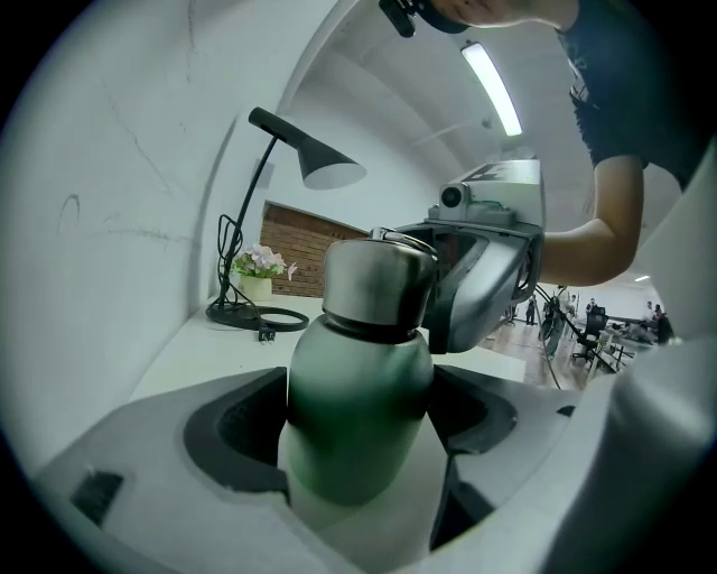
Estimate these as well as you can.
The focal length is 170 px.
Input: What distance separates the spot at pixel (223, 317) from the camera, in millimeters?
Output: 270 millimeters.
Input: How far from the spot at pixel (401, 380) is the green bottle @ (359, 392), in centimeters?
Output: 2.2 centimeters.
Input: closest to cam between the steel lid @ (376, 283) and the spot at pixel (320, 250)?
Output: The steel lid @ (376, 283).
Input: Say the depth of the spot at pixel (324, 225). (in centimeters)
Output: 174.6 centimeters.
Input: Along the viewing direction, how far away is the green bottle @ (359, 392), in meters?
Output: 0.072 meters.
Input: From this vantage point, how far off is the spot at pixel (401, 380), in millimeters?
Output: 76 millimeters.
